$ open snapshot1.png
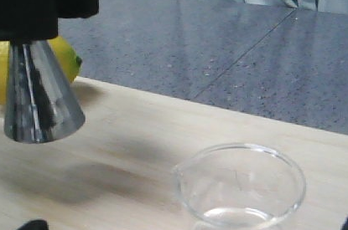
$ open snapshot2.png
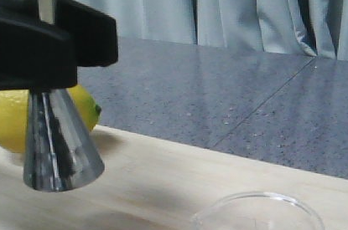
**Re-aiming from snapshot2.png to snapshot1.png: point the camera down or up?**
Down.

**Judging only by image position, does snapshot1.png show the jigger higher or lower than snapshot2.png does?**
Higher.

